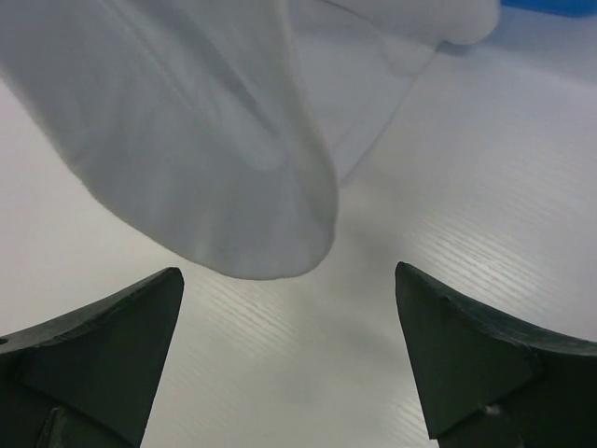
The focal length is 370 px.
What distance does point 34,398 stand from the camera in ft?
0.22

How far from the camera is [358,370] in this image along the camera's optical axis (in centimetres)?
24.9

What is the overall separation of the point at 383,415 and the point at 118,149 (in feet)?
0.94

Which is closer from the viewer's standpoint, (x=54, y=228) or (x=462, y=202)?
(x=462, y=202)

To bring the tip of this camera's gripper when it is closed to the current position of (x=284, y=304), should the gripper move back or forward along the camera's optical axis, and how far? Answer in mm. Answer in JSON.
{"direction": "forward", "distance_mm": 116}

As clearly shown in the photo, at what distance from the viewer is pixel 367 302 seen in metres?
0.25

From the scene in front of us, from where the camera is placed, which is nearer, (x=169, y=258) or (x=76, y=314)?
(x=76, y=314)

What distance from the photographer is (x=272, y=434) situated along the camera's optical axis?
0.26 m

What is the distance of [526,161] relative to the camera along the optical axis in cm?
23.1

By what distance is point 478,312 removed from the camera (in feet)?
0.30

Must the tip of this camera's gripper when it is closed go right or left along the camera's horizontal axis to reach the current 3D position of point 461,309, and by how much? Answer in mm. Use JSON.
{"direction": "right", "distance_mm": 47}

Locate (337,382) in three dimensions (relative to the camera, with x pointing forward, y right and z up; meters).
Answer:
(0.252, 0.025, -0.106)

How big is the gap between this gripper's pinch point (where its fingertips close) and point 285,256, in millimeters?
116

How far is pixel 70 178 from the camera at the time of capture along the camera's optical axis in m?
0.33

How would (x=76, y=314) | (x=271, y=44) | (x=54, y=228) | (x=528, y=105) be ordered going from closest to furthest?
(x=76, y=314), (x=528, y=105), (x=271, y=44), (x=54, y=228)

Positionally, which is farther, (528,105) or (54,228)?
(54,228)

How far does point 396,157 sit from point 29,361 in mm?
230

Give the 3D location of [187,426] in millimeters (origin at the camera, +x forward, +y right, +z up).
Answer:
(279, -86, -152)

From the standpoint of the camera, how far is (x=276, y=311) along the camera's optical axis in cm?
26.6

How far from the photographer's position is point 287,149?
0.27m

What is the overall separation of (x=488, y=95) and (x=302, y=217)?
147 mm

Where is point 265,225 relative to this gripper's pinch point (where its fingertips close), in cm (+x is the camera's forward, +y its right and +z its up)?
(11.9, -2.0, 2.0)

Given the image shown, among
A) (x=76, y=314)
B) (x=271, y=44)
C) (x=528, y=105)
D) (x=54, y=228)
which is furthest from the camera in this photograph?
(x=54, y=228)

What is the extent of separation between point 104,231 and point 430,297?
28.9 centimetres

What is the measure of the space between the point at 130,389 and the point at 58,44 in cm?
33.2

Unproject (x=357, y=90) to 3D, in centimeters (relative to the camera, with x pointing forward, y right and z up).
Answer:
(26.3, 4.1, 9.8)

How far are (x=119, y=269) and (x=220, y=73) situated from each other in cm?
17.8
